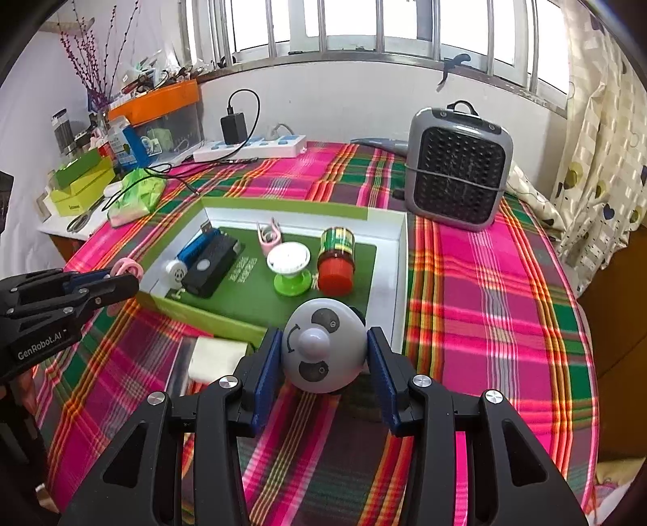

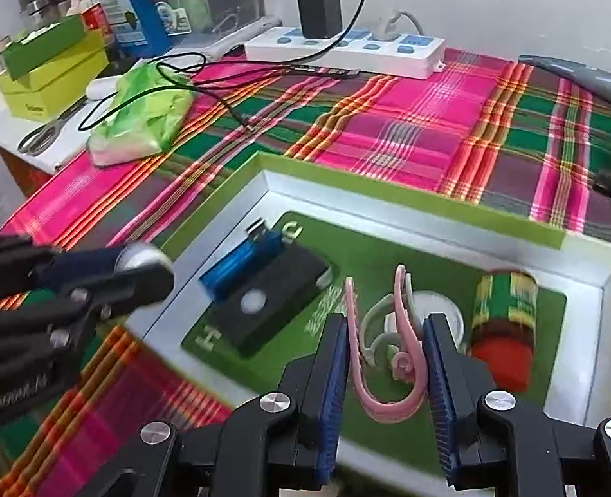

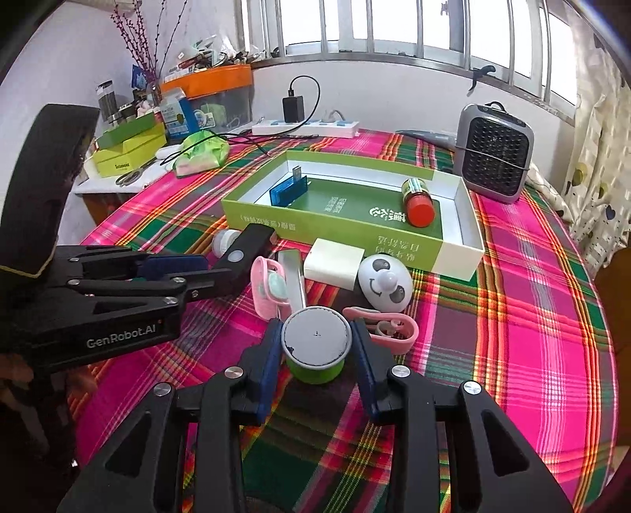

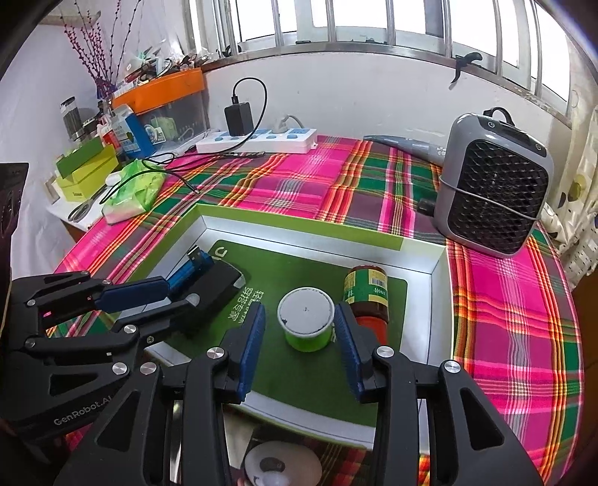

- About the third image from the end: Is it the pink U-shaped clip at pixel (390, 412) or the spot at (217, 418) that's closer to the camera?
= pink U-shaped clip at pixel (390, 412)
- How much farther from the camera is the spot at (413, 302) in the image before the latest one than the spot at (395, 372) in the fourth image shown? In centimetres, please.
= 10.2
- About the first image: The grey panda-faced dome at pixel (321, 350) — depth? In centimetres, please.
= 10.0
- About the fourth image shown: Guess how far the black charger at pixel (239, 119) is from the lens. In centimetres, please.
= 38.0
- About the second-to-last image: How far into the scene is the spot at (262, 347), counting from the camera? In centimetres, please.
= 9.3
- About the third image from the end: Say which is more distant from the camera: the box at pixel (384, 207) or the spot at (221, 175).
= spot at (221, 175)
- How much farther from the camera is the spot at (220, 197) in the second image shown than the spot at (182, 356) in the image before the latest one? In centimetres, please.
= 10.4
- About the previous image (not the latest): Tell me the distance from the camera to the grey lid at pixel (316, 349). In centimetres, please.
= 10.5
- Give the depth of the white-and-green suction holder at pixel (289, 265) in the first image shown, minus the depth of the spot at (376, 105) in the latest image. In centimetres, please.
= -25.7
